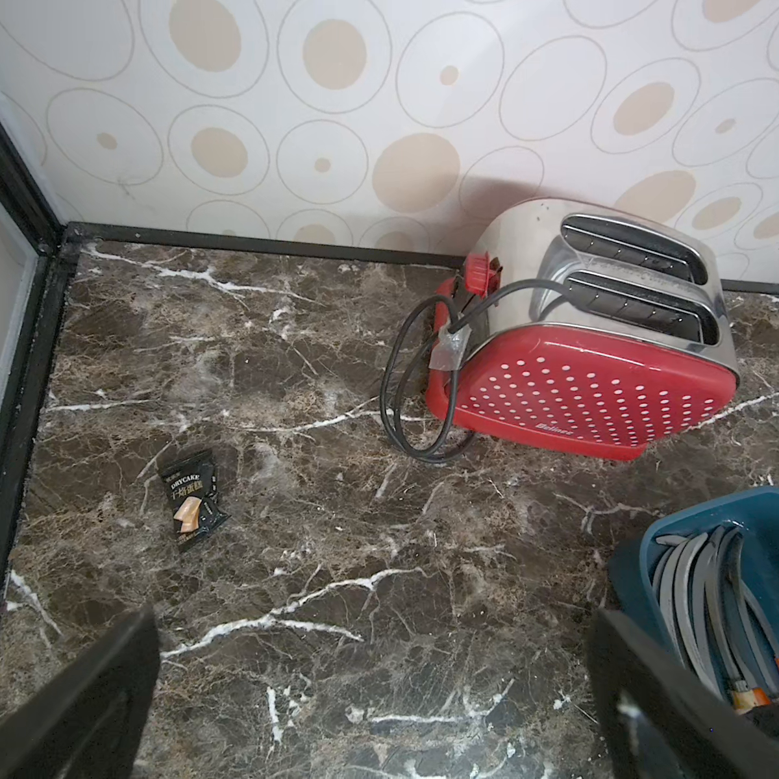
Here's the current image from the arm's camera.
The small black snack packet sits 0.417 m from the camera.
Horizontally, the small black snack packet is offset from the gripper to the left.
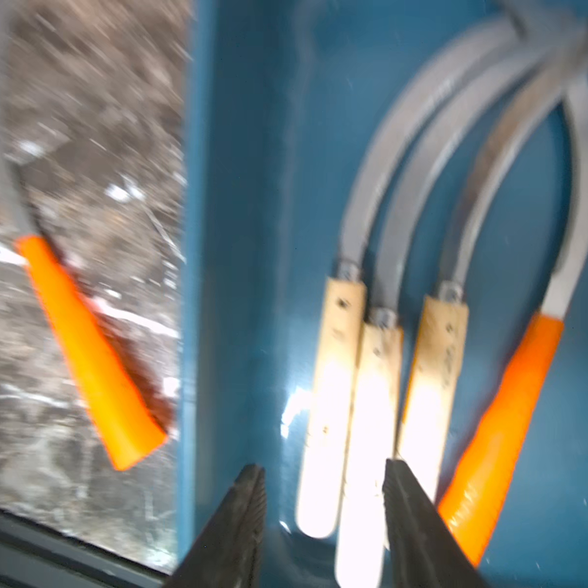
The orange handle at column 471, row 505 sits 0.171 m from the camera.
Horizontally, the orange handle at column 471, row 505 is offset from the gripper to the right.
